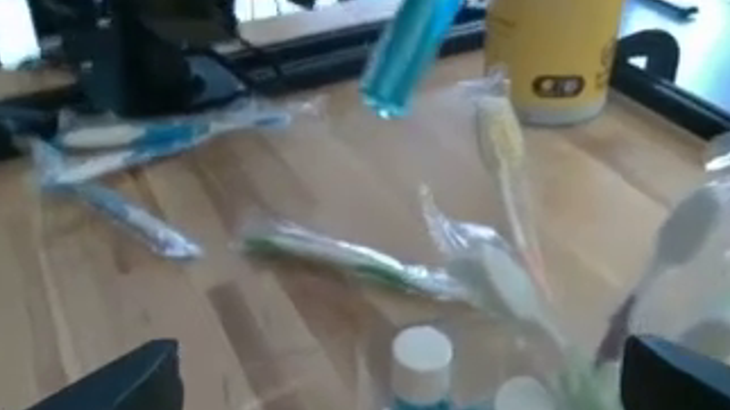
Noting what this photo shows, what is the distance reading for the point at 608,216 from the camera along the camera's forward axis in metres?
0.497

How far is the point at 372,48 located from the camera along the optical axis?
0.691 m

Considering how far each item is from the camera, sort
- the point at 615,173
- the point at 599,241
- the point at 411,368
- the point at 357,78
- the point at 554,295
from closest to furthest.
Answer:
the point at 411,368 < the point at 554,295 < the point at 599,241 < the point at 615,173 < the point at 357,78

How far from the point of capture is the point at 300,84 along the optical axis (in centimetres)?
65.2

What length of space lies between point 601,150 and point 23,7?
0.680 meters

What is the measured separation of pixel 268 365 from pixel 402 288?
0.096 m

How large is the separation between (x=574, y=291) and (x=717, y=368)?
1.163 ft

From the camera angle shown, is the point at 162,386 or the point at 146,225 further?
the point at 146,225

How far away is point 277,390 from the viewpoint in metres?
0.374

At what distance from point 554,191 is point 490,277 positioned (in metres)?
0.336

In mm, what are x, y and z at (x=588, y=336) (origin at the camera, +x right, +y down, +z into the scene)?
(123, 73, 405)

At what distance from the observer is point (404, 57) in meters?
0.296

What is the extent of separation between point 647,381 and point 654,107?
565mm

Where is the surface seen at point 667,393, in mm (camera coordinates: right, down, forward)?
(39, 24, 93)

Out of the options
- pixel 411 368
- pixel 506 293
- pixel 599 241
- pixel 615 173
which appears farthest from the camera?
pixel 615 173

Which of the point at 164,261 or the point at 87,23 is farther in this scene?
the point at 87,23

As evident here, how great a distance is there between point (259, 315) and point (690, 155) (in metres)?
0.354

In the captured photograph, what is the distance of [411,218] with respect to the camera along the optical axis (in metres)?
0.498

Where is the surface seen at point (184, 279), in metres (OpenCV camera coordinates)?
(-0.111, 0.046, 0.445)

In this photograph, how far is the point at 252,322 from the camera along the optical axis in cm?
41.5

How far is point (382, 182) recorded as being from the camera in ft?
1.744

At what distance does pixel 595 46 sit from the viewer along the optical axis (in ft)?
1.868

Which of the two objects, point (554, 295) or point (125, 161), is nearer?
point (554, 295)
